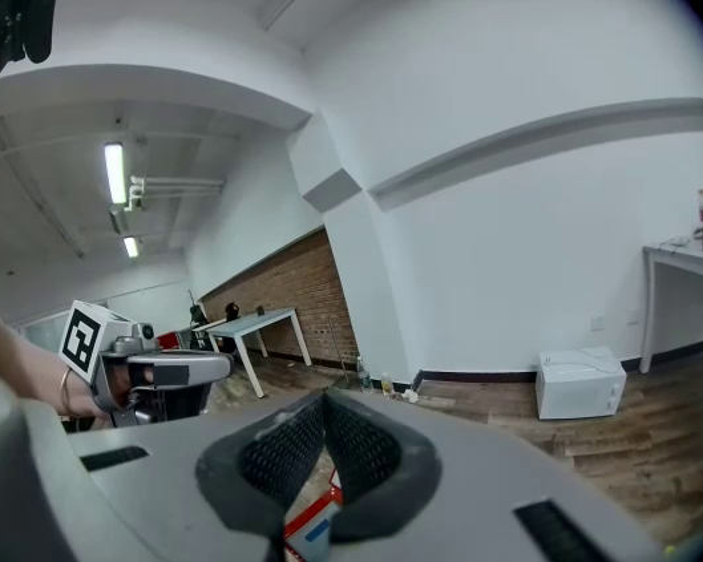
I'm trying to tell which is farther from the camera, point x=383, y=210 or point x=214, y=296.
Options: point x=383, y=210 | point x=214, y=296
=> point x=214, y=296
I'm trying to tell which is farther from the camera, point x=352, y=235 or point x=289, y=352.
Options: point x=289, y=352 | point x=352, y=235
=> point x=289, y=352
I'm trying to tell which is farther from the camera, point x=327, y=367 or point x=291, y=142.
Options: point x=291, y=142 | point x=327, y=367
=> point x=327, y=367
Point x=291, y=142 to point x=289, y=352, how far?
Options: 140 cm | 237 cm
=> 237 cm
distance camera point x=362, y=144
Options: 181 cm | 123 cm | 266 cm | 84 cm
=> 123 cm
